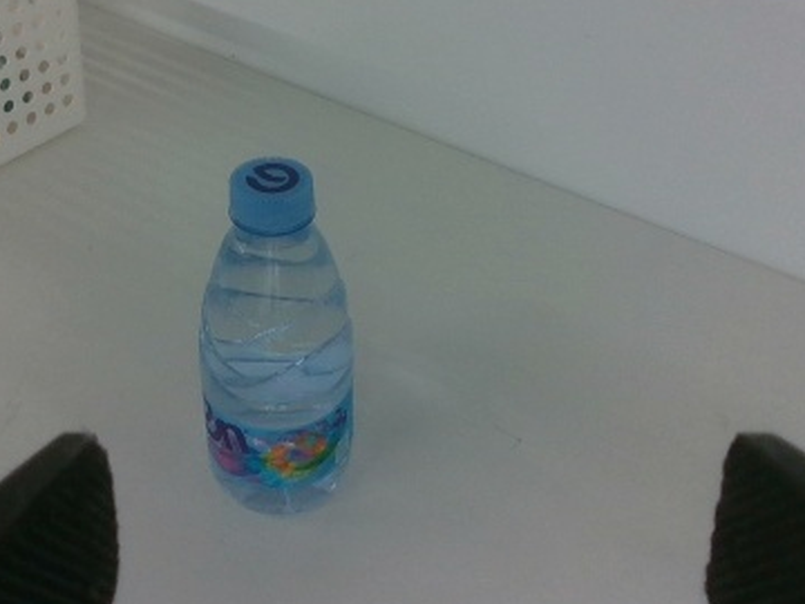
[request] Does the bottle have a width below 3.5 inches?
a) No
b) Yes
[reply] b
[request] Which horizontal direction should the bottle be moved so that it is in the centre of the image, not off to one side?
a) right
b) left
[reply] a
